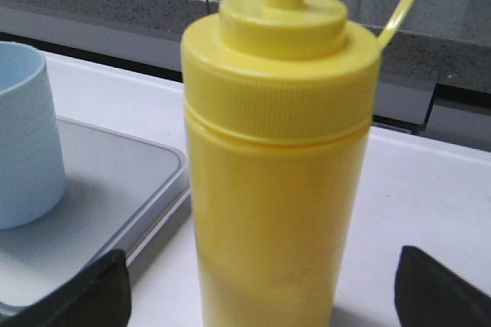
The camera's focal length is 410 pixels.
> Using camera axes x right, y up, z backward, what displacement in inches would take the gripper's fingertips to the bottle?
0.1, 2.2, 0.4
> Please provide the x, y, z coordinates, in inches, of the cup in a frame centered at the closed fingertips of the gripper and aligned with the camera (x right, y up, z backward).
-4.7, 1.3, -3.7
